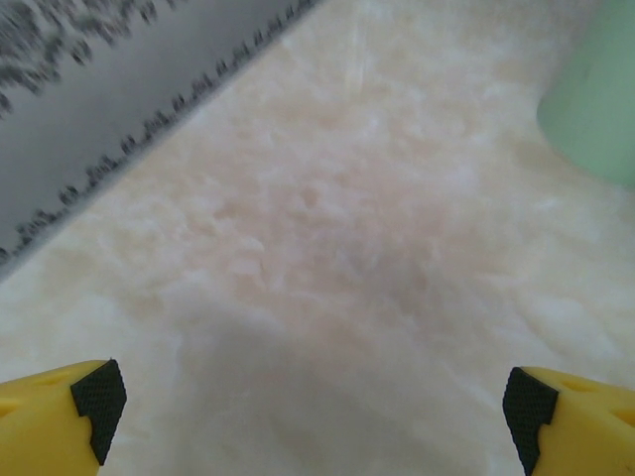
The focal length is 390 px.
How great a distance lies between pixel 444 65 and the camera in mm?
300

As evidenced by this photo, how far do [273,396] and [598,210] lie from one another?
206 mm

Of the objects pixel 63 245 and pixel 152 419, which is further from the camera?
pixel 63 245

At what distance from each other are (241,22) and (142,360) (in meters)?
0.314

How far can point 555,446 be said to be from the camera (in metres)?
0.077

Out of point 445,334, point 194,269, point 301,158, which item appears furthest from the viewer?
point 301,158

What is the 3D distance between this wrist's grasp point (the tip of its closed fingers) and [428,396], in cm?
9.2

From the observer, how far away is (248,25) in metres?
0.366

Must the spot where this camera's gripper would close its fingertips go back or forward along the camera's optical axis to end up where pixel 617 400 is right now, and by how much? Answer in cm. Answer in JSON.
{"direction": "back", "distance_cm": 2.0}

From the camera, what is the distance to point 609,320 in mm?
183

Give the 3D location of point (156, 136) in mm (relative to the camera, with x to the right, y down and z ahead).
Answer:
(-128, -87, 322)

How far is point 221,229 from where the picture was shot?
0.215m

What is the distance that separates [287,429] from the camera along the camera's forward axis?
0.158 metres

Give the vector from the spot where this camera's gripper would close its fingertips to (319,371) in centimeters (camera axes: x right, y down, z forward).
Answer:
(0.3, 2.3, 7.8)

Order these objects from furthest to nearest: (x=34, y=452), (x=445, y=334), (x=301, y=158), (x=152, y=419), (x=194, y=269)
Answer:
(x=301, y=158) > (x=194, y=269) > (x=445, y=334) > (x=152, y=419) > (x=34, y=452)

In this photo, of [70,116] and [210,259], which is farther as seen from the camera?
[70,116]

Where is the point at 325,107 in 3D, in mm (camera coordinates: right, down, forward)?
(10, -93, 272)

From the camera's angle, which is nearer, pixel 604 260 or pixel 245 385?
pixel 245 385

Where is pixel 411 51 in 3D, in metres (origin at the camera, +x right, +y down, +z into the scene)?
(0.080, -0.153, 0.311)

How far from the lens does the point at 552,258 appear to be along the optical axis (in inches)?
7.98

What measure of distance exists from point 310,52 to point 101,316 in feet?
0.810

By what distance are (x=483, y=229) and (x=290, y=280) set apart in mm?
110

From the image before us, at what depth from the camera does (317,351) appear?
0.579ft

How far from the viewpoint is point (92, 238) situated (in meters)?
0.212

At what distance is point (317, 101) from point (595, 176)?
0.602 ft

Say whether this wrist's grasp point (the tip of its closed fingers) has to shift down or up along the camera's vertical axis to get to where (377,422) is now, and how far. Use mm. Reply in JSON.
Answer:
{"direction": "down", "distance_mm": 40}

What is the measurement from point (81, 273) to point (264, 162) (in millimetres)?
119
